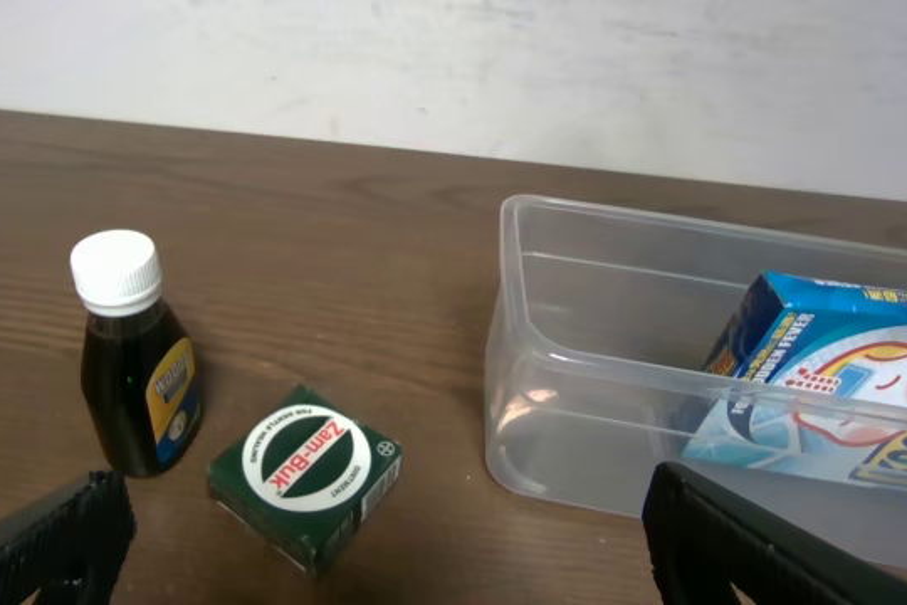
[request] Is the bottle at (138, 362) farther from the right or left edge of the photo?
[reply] Right.
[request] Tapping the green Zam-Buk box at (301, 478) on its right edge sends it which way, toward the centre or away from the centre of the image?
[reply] Away from the centre.
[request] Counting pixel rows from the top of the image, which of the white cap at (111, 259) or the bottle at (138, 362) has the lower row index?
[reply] The white cap.
